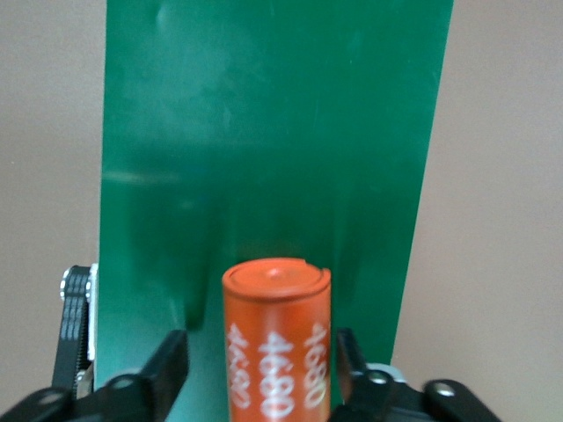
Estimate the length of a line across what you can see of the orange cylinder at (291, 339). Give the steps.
True size ≈ 4.4 cm
Endpoints: (225, 339), (330, 339)
Size in the image = 330 - 225 = 105 px
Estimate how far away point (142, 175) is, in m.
0.148
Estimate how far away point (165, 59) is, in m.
0.141
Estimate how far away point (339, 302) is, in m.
0.170
